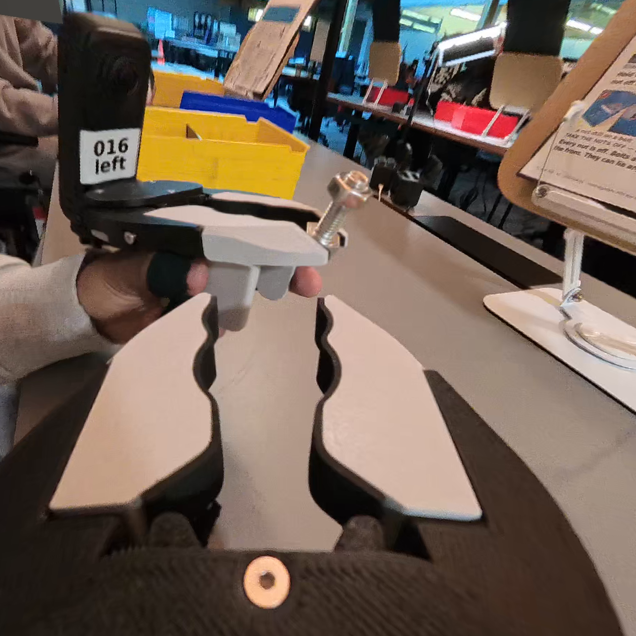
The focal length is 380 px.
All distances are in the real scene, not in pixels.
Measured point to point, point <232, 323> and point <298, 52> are 5.586 metres apart.
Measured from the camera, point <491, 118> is 2.173 metres away.
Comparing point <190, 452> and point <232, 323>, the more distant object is point <232, 323>.
